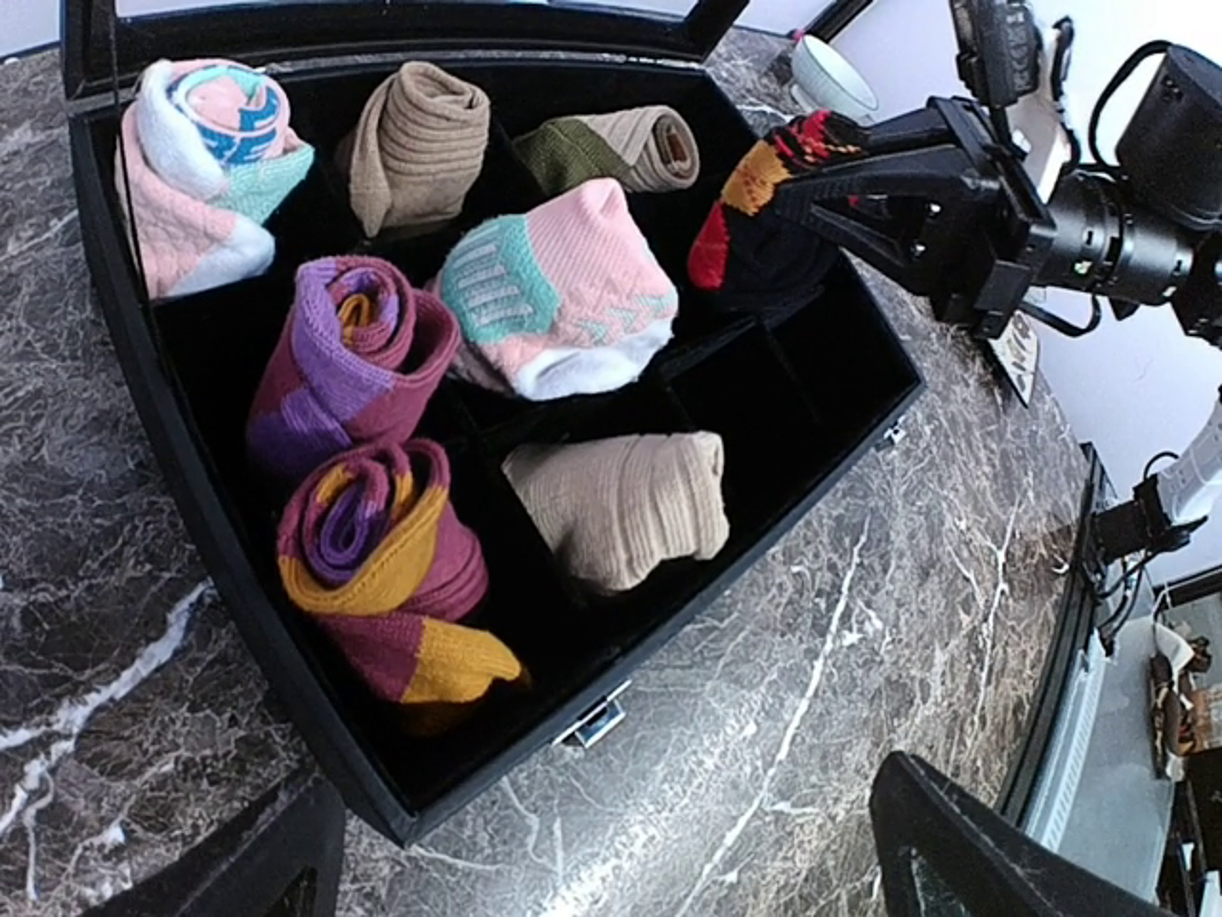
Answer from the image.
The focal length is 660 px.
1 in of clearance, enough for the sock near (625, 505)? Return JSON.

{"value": false}

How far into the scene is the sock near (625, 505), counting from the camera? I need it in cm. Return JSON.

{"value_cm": 20.3}

